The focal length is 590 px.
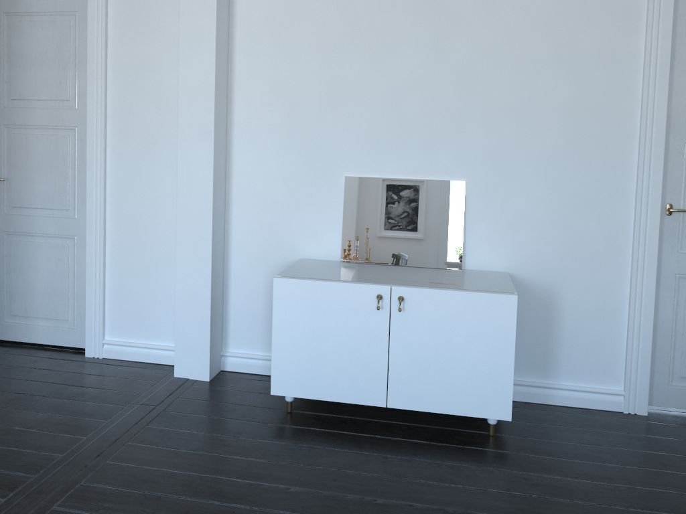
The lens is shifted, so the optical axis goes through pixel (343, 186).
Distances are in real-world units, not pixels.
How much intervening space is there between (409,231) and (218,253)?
1151 millimetres

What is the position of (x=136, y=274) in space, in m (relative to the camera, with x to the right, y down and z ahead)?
(-1.31, 0.56, 3.76)

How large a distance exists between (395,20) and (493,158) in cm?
96

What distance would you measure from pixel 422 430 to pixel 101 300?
7.12ft

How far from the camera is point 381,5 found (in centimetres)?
339

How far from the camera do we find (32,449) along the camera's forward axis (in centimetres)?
265

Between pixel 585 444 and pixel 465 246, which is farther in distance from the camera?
pixel 465 246

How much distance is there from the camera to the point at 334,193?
3.50 metres

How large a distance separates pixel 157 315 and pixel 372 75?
79.5 inches

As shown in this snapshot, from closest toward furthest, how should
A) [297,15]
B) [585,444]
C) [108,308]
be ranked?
[585,444] < [297,15] < [108,308]

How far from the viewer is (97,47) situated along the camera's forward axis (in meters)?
3.70

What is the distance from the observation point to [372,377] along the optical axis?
294cm

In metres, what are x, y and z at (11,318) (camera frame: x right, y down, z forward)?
(-2.25, 0.90, 4.01)

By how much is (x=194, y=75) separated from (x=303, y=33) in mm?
679

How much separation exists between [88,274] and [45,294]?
1.37 feet

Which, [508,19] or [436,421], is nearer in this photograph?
[436,421]

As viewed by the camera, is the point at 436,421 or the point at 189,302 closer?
the point at 436,421

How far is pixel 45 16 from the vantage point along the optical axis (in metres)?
3.85

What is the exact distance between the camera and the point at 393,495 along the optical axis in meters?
2.39

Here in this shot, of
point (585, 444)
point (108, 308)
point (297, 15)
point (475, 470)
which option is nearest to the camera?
point (475, 470)

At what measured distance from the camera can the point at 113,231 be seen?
149 inches

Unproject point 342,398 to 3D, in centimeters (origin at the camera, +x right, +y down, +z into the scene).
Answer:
(0, 107, 297)

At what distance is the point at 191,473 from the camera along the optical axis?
98.4 inches
